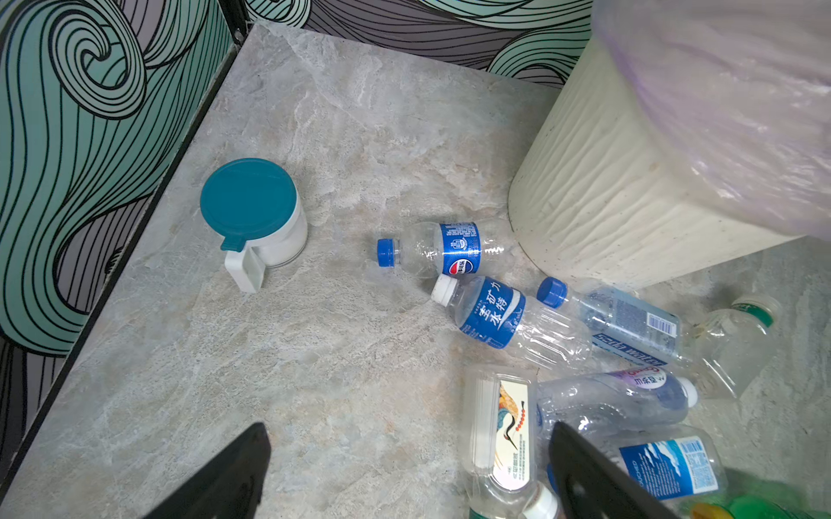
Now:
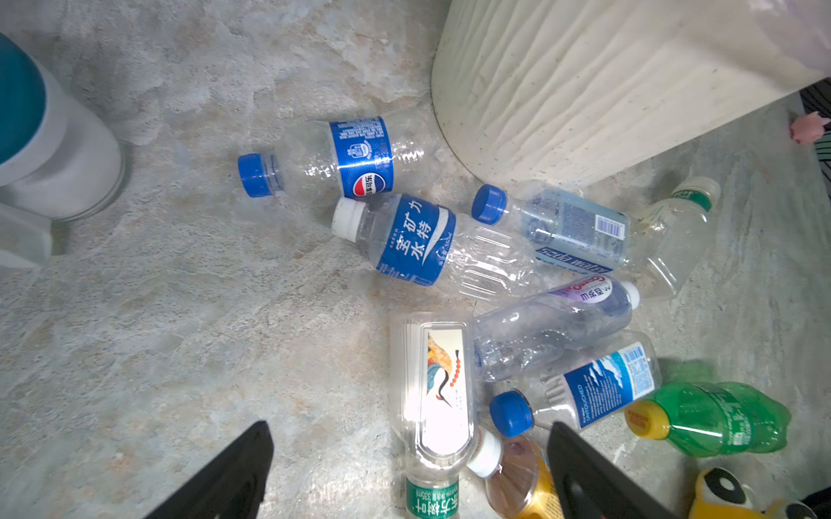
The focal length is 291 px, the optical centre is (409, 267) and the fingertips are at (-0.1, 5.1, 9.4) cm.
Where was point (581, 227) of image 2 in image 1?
[633, 321]
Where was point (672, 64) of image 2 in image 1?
[688, 214]
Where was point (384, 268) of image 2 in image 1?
[467, 329]
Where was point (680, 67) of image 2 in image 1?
[694, 216]
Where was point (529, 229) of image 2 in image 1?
[587, 317]
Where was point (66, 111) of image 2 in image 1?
[299, 205]
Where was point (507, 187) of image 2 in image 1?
[567, 281]
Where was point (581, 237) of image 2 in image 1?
[633, 329]
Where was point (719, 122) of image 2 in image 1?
[742, 251]
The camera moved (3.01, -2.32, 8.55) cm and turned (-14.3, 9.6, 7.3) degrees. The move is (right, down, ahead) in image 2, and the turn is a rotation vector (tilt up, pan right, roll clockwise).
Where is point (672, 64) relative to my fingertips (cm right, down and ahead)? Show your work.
Same point in image 1: (688, 214)
Lens distortion: small
With the camera's turn undone = (688, 214) rotated by (14.3, -9.6, -7.3) degrees = (613, 115)
Shift in x = 613 - 672 = -59 px
Pixels from centre = 613 - 409 = 204 px
Depth = (focal length * move right - pixels from centre * move ahead) / shift = (291 * 3.01 - 204 * 8.55) / (-59) = (875.91 - 1744.2) / (-59) = -868.29 / (-59) = 14.7 cm
Right of the camera: about 13.3 cm
Down from the camera: about -9.6 cm
From the fingertips = (right, down, depth) - fingertips = (13.3, -9.6, 14.7) - (-0.1, 5.1, 9.4) = (13.4, -14.7, 5.3) cm
Would the fingertips close on that exact spot? no
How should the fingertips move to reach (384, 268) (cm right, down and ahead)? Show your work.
Same point in image 1: (467, 329)
Lens distortion: small
With the camera's turn undone = (467, 329) rotated by (14.3, -9.6, -7.3) degrees = (419, 251)
Shift in x = 419 - 384 = 35 px
Pixels from centre = 419 - 409 = 10 px
Depth = (focal length * move right - pixels from centre * move ahead) / shift = (291 * 3.01 - 10 * 8.55) / 35 = (875.91 - 85.5) / 35 = 790.41 / 35 = 22.6 cm
Right of the camera = (x - centre x) * depth / focal length = (384 - 409) * 22.6 / 291 = -1.9 cm
Down from the camera = (y - centre y) * depth / focal length = (268 - 267) * 22.6 / 291 = 0.1 cm
From the fingertips = (right, down, depth) - fingertips = (-1.9, 0.1, 22.6) - (-0.1, 5.1, 9.4) = (-1.8, -5.0, 13.2) cm
Would the fingertips close on that exact spot? no
